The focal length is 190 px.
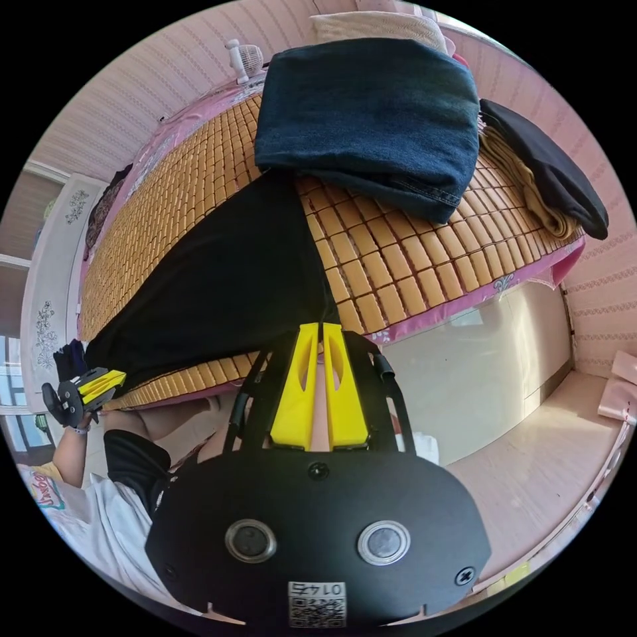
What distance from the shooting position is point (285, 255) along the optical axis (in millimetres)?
210

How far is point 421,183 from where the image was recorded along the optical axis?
147 millimetres

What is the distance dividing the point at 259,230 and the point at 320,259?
0.321ft

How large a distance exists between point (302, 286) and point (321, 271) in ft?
0.087

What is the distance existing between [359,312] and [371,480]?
170 millimetres

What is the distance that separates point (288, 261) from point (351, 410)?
0.183 metres

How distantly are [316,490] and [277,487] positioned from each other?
0.036 ft

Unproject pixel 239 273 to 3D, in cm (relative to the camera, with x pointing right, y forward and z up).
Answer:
(-10.2, 22.4, 6.5)

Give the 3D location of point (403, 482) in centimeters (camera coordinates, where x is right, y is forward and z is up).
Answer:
(2.4, 3.8, -4.4)

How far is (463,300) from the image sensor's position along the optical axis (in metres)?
0.178

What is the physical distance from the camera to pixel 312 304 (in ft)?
0.654

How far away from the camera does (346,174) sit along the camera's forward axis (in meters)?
0.176

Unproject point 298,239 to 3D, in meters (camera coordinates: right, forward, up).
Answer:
(-0.024, 0.209, 0.101)

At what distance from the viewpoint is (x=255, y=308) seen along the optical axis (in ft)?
0.702

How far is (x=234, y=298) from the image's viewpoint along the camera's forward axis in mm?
223

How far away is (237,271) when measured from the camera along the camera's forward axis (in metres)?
0.225

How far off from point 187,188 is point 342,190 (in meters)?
0.394

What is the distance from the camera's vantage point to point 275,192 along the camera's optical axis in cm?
22.3
